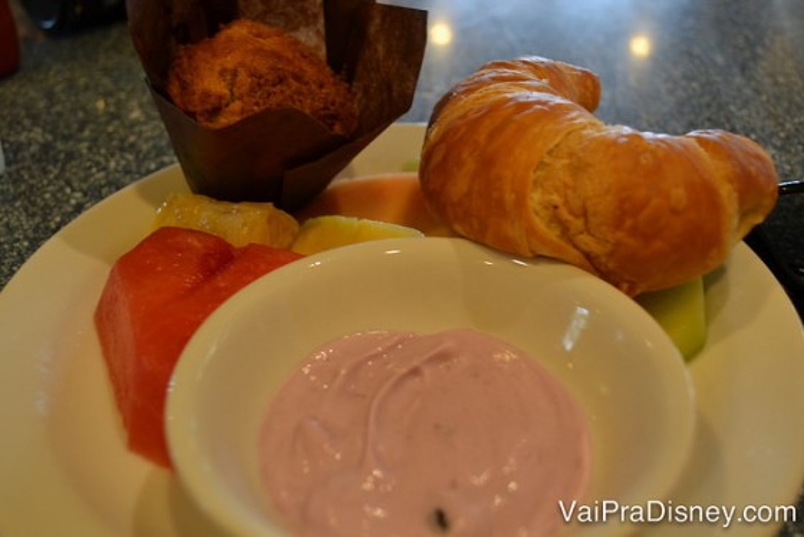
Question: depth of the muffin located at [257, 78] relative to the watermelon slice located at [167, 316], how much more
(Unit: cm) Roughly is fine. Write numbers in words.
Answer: Six centimetres.

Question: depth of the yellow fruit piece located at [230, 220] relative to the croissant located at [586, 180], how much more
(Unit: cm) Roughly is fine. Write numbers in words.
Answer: Six centimetres.

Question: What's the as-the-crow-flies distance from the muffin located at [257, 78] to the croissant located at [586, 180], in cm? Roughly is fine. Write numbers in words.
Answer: Fourteen centimetres.

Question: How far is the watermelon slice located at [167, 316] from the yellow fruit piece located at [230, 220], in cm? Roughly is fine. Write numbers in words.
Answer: Six centimetres.

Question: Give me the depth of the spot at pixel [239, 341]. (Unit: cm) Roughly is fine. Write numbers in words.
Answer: Thirty-five centimetres.

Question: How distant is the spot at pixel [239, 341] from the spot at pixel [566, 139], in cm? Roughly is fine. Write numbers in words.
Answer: Twelve centimetres.

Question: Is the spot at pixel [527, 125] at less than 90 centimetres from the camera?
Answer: Yes.

